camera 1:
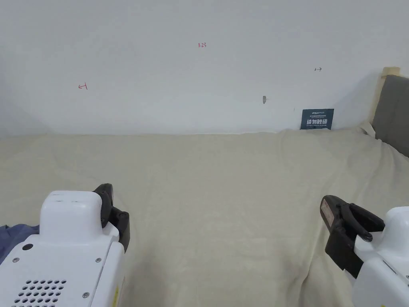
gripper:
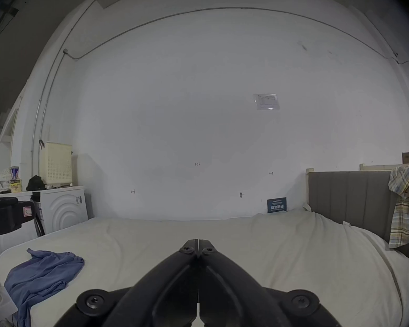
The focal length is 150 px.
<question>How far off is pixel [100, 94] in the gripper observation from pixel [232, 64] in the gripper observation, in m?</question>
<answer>1.60 m</answer>
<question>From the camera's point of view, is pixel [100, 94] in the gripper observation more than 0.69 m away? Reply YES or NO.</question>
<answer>YES</answer>
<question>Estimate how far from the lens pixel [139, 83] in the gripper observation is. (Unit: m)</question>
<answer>1.38 m</answer>
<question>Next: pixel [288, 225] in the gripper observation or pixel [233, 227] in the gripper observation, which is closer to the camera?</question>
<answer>pixel [288, 225] in the gripper observation</answer>
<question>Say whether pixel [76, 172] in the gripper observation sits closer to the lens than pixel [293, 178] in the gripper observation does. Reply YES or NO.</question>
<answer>NO</answer>
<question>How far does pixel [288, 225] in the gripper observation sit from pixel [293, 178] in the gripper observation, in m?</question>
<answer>0.51 m</answer>
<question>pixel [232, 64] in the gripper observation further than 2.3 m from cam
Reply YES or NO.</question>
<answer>NO</answer>
